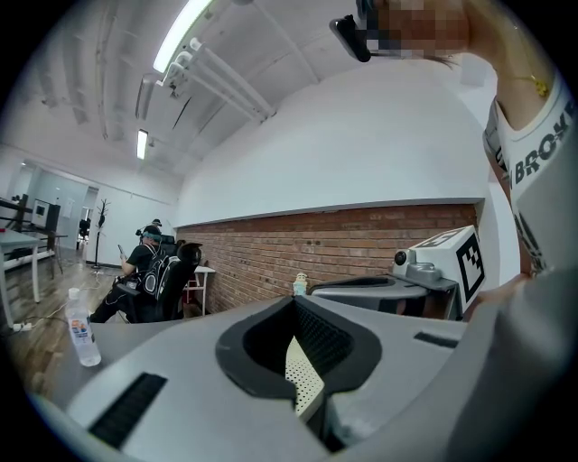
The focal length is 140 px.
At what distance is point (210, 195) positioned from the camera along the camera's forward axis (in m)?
1.974

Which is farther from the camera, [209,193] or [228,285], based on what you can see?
[209,193]

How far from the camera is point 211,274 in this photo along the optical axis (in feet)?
5.787

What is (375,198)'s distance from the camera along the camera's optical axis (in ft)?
2.314

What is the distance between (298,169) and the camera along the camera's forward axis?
1.060m

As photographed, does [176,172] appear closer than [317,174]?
No

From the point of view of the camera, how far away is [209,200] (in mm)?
1944

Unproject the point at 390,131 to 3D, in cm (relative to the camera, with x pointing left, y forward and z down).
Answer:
(-68.6, 68.5, -67.0)

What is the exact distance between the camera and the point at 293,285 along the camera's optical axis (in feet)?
2.889

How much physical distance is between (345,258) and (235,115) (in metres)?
2.613

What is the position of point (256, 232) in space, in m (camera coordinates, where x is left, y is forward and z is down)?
(0.351, 1.383, 0.034)

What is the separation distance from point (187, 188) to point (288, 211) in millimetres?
3623

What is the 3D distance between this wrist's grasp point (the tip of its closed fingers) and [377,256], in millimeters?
839

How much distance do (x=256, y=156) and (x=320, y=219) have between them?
3.560ft

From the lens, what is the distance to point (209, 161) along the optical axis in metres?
2.512

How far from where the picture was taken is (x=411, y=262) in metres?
0.130

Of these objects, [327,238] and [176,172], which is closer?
[327,238]

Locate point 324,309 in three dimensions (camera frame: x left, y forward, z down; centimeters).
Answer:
(-2.3, 8.1, 5.4)

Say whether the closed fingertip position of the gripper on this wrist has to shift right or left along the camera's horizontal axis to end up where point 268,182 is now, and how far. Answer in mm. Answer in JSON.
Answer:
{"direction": "left", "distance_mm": 208}

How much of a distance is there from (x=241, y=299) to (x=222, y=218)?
0.974 m

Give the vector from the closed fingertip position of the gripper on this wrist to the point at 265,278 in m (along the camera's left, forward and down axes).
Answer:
(0.238, 1.093, 0.401)

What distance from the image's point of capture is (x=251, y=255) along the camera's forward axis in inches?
53.49

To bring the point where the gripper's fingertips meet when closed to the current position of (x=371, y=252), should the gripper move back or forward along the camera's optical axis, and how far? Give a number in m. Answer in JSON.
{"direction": "forward", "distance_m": 0.666}

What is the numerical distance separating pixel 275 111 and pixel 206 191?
5.599 ft

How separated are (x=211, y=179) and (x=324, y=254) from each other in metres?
2.257

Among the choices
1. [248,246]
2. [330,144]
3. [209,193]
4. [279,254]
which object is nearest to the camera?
[330,144]

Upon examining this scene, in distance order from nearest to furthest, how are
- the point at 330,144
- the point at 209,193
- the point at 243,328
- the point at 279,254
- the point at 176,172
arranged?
the point at 243,328 → the point at 330,144 → the point at 279,254 → the point at 209,193 → the point at 176,172
